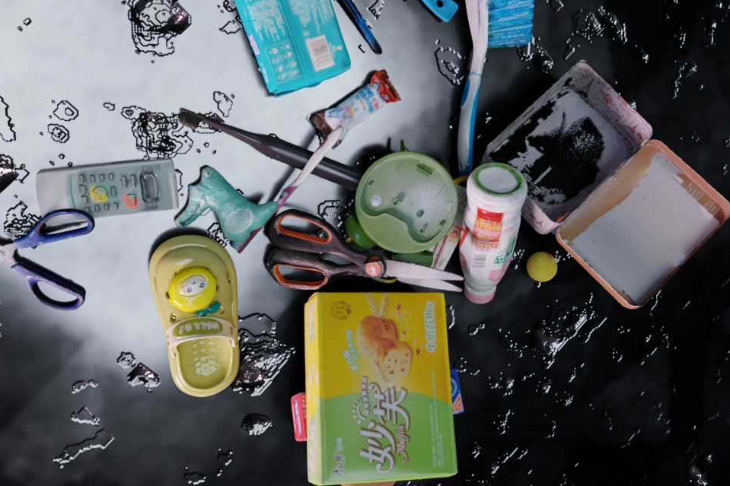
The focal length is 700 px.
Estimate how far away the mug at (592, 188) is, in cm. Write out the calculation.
Opposite edges: (626, 144), (544, 233)
Actual size ~ 15.9 cm
Size in the image = sqrt((626 - 544)**2 + (233 - 144)**2) = 121 px
Depth = focal length * actual size / size in the image = 700 * 15.9 / 121 = 92.0 cm
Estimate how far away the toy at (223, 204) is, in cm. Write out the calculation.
Opposite edges: (188, 186), (262, 227)
Actual size ~ 9.3 cm
Size in the image = sqrt((262 - 188)**2 + (227 - 186)**2) = 85 px
Depth = focal length * actual size / size in the image = 700 * 9.3 / 85 = 76.6 cm
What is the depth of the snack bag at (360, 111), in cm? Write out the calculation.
Opposite edges: (318, 133), (391, 82)
Actual size ~ 10.2 cm
Size in the image = sqrt((391 - 318)**2 + (133 - 82)**2) = 89 px
Depth = focal length * actual size / size in the image = 700 * 10.2 / 89 = 80.2 cm
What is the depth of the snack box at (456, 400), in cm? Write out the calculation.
Opposite edges: (292, 419), (461, 392)
Actual size ~ 21.0 cm
Size in the image = sqrt((461 - 292)**2 + (419 - 392)**2) = 171 px
Depth = focal length * actual size / size in the image = 700 * 21.0 / 171 = 86.0 cm
